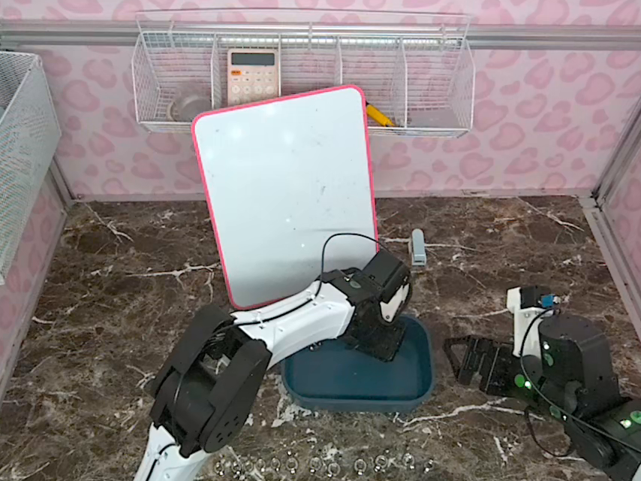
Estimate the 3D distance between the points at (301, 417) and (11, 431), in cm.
46.8
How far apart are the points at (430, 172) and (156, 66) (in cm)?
61.0
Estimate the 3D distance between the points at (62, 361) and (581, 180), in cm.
112.8
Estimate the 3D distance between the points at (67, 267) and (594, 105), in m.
1.090
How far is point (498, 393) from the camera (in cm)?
70.9
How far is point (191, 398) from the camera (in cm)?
57.2
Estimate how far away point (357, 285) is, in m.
0.754
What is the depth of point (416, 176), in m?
1.241
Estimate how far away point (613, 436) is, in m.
0.547
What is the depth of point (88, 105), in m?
1.098
